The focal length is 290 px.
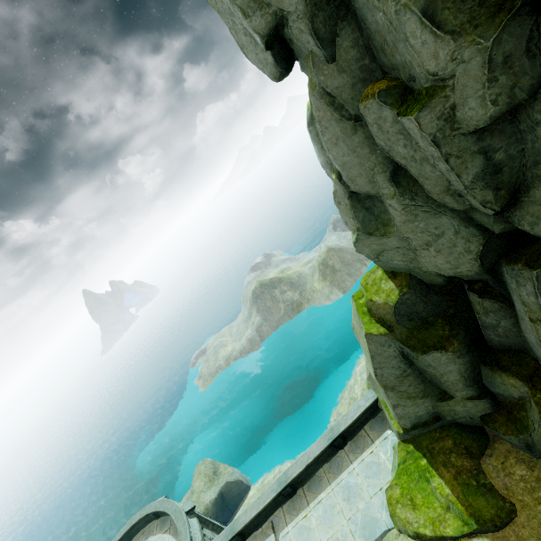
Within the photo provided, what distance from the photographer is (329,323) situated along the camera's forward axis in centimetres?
4265

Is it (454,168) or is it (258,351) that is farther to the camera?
(258,351)

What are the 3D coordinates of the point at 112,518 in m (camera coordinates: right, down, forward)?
(-28.78, 45.34, 51.94)

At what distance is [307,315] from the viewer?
47.9 m

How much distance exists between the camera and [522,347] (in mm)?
9485

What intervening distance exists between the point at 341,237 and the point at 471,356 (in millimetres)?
42880

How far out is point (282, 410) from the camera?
42.1 meters

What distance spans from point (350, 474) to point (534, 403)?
8645 millimetres

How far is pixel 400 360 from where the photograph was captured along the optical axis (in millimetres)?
11178

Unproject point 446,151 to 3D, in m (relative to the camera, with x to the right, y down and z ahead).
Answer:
(3.17, -2.12, 5.11)

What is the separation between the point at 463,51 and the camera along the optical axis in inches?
157

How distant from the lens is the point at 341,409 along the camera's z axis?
28.7m

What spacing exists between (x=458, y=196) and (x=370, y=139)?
2398 mm

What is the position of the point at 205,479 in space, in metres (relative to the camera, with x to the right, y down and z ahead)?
(-6.99, 22.62, 30.58)

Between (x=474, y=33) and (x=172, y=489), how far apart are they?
58.9 m

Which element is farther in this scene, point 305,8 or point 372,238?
point 372,238

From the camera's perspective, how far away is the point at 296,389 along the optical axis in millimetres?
43645

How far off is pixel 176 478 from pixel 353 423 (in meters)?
41.2

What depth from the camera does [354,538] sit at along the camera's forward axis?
38.3 ft

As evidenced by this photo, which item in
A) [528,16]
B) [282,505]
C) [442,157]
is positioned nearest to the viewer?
[528,16]

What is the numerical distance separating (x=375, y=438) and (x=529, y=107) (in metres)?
14.5

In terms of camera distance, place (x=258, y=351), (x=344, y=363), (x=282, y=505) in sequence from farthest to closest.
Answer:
1. (x=258, y=351)
2. (x=344, y=363)
3. (x=282, y=505)
